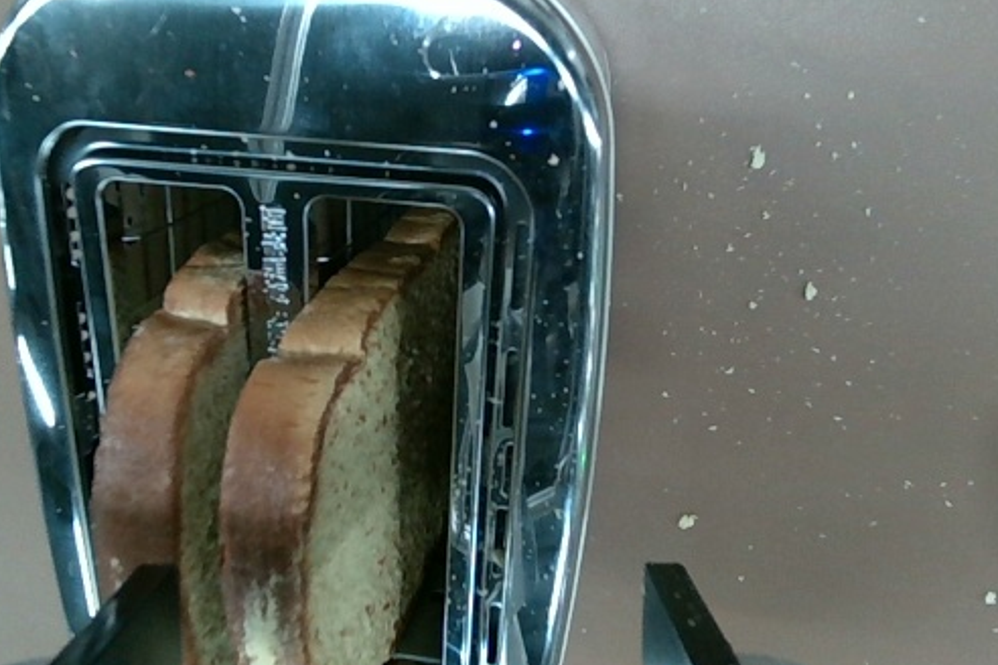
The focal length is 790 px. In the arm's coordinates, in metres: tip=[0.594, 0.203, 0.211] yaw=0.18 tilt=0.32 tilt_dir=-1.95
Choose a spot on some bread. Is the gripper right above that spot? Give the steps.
Bread: at (341, 424)
Spot straight below the gripper: (446, 478)
Gap right in the picture ≈ -0.017 m
Gap up in the picture ≈ 0.030 m
Picture right, in the arm's axes = (cos(yaw), sin(yaw)) = (cos(0.18), sin(0.18)) = (0.984, 0.179)
Picture up, in the arm's axes = (-sin(yaw), cos(yaw)) = (-0.179, 0.984)
Move = gap right × picture right + gap up × picture up = -0.017 × (0.984, 0.179) + 0.030 × (-0.179, 0.984) = (-0.022, 0.026) m
New position = tip + move = (0.594, 0.203) + (-0.022, 0.026) = (0.572, 0.229) m
Length of the move = √((-0.022)² + 0.026²) = 0.034 m
Lined up (within 0.02 m)? 0.034 ≥ 0.02, so no
